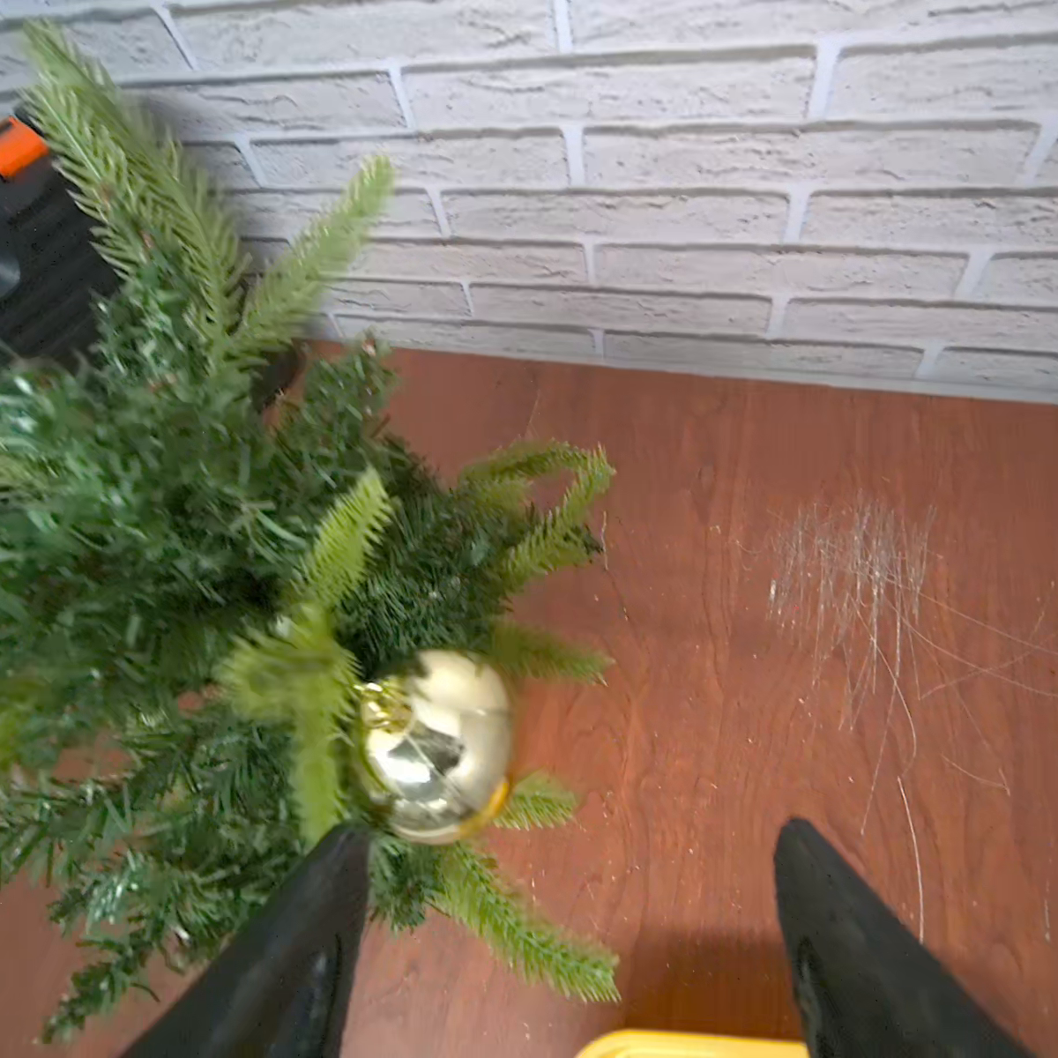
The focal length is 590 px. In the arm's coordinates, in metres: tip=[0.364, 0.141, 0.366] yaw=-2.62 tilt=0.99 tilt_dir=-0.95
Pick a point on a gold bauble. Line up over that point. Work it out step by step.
Gold bauble: pixel (439, 714)
Where the gripper would land: (656, 876)
Offset right in the picture ≈ -0.050 m
Offset up in the picture ≈ 0.037 m
Picture right, in the arm's axes = (cos(yaw), sin(yaw)) = (cos(-2.62), sin(-2.62)) = (-0.867, -0.498)
Picture up, in the arm's axes = (-sin(yaw), cos(yaw)) = (0.498, -0.867)
Move = offset right × picture right + offset up × picture up = -0.050 × (-0.867, -0.498) + 0.037 × (0.498, -0.867) = (0.062, -0.007) m
Goal = tip + move = (0.364, 0.141) + (0.062, -0.007) = (0.426, 0.134) m
Length of the move = √(0.062² + (-0.007)²) = 0.062 m
Already lined up (within 0.02 m)? 0.062 ≥ 0.02, so no
